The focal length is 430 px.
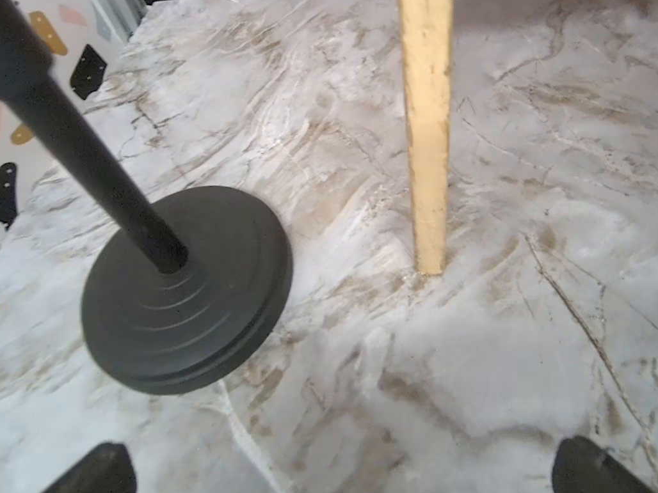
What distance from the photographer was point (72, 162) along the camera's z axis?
15.8 cm

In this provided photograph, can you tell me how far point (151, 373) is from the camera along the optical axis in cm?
20.0

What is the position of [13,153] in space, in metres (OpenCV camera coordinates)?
(-0.253, -0.071, 0.354)

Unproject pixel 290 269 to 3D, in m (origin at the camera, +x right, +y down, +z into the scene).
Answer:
(-0.020, 0.011, 0.231)

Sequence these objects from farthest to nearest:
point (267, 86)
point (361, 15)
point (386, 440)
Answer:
point (361, 15) > point (267, 86) > point (386, 440)

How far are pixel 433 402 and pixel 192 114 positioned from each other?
10.23 inches

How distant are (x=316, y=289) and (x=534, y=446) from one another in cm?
11.4

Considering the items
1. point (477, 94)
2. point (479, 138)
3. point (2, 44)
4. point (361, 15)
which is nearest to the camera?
point (2, 44)

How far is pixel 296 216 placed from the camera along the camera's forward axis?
252 millimetres

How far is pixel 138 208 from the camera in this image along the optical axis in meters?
0.19

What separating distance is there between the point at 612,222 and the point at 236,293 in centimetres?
18.7

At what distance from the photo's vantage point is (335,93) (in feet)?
1.01

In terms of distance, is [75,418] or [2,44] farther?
[75,418]

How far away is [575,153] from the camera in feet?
0.77

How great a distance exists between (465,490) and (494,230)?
11.2 centimetres

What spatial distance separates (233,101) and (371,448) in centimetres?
25.0

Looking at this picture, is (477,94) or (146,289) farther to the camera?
(477,94)

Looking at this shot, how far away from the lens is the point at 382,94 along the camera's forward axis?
0.29 m

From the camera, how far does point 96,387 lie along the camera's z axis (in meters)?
0.22

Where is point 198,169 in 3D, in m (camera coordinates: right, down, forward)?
(-0.088, -0.049, 0.293)

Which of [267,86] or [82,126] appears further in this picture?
[267,86]

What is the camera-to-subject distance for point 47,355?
23.6 cm

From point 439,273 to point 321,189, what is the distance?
8.8cm
